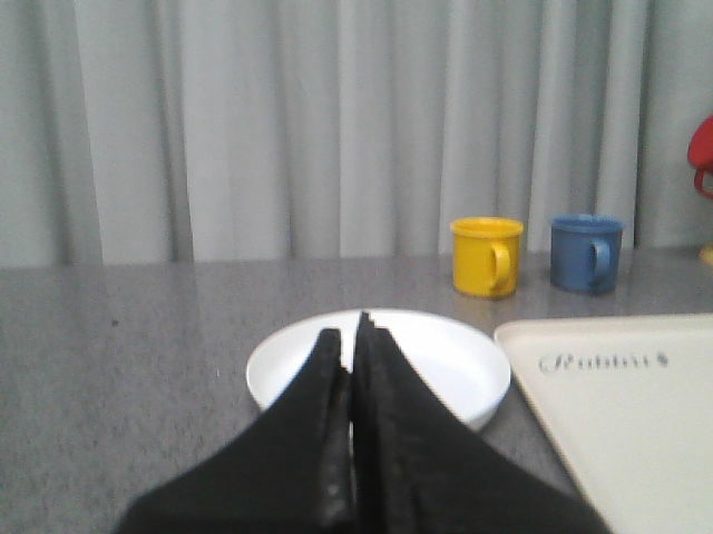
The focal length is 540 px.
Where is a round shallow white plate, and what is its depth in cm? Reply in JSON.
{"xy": [438, 362], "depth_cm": 42.7}
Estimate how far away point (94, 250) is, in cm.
74.7
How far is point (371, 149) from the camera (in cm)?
70.7
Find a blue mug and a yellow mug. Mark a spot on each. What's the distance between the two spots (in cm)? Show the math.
Blue mug: at (586, 253), depth ≈ 56.1 cm
Yellow mug: at (487, 256), depth ≈ 55.5 cm
Offset across the image ≈ 10.2 cm
Depth offset = 56.1 - 55.5 = 0.6 cm
Straight-line distance = √(offset across the image² + depth offset²) = √(10.2² + 0.6²) = 10.2 cm
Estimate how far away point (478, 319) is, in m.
0.51
